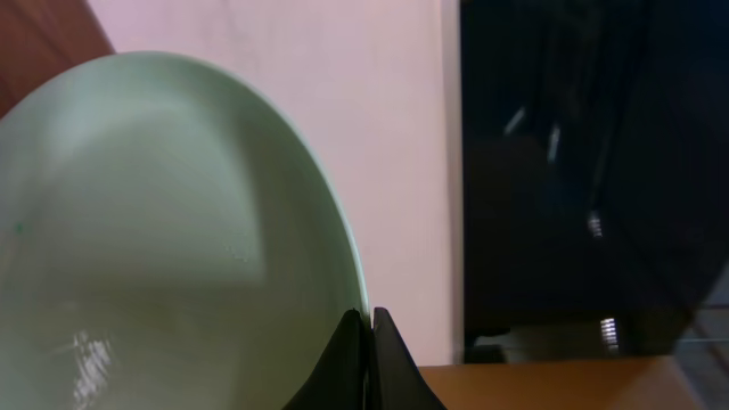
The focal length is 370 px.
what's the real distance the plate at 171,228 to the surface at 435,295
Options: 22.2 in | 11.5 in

22.2 in

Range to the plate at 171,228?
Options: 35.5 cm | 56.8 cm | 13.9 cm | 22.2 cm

13.9 cm

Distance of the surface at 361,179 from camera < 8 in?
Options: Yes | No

No

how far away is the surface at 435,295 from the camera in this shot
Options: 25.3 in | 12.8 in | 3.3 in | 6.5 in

25.3 in

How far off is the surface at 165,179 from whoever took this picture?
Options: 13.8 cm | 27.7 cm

13.8 cm

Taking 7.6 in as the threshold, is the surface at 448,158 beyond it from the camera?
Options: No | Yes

Yes

